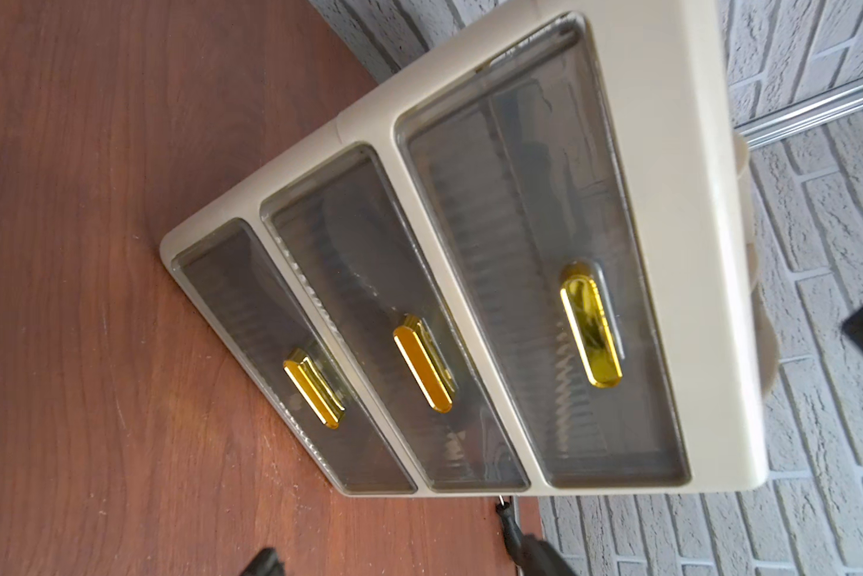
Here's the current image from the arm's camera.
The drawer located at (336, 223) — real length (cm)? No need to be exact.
approx. 19 cm
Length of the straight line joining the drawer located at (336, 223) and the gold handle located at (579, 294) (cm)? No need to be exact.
approx. 10 cm
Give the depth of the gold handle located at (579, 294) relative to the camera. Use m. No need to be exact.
approx. 0.15 m
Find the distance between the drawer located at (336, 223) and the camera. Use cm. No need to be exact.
approx. 18 cm
